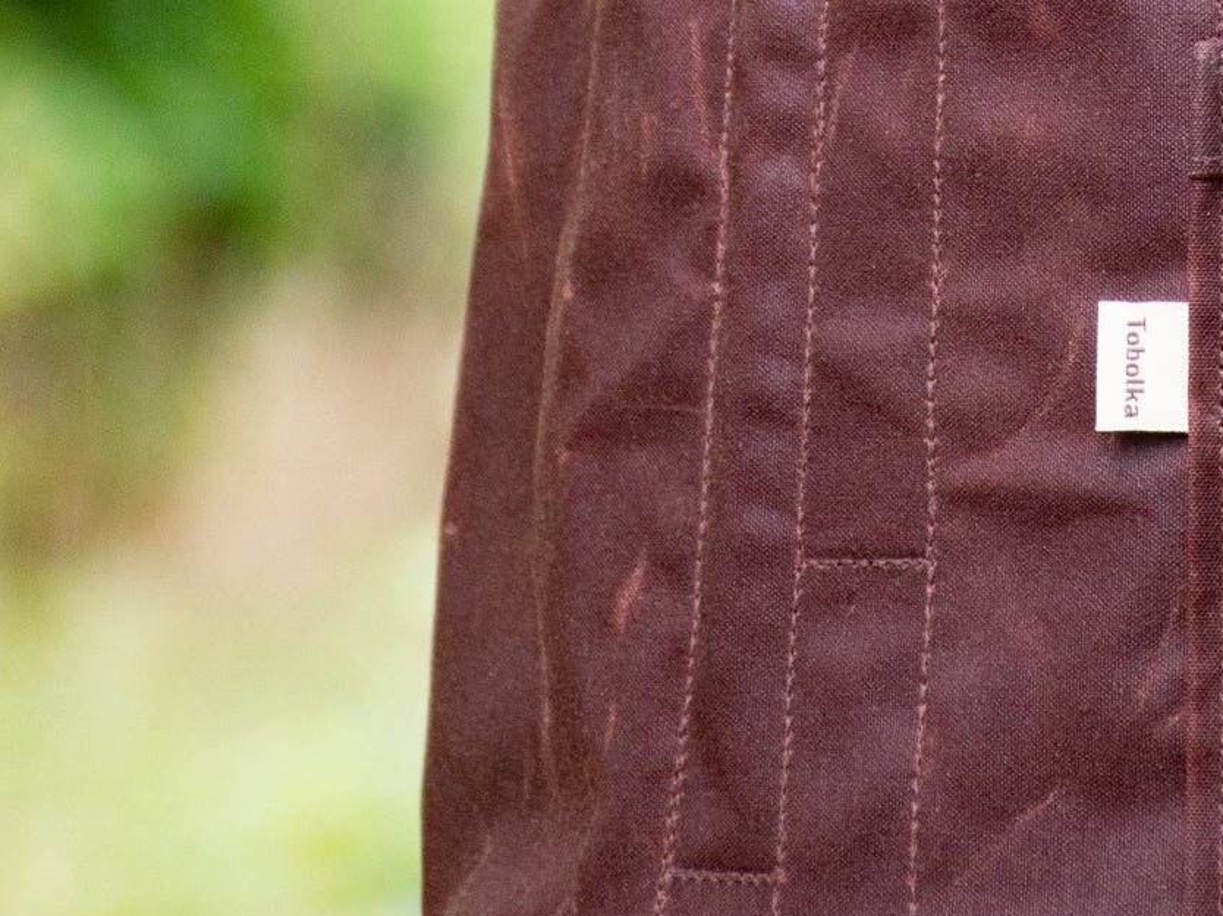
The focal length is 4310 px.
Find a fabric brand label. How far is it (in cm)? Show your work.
Location: (1141, 367)
Endpoints: (1140, 304), (1144, 433)
Size in pixels = √((1144 - 1140)² + (433 - 304)²) = 129 px
Actual size ≈ 1.5 cm
Depth = focal length × actual size / size in pixels = 4310 × 1.5 / 129 = 50.1 cm
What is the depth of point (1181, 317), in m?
0.50
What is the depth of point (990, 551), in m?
0.50
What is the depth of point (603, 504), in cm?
52.7
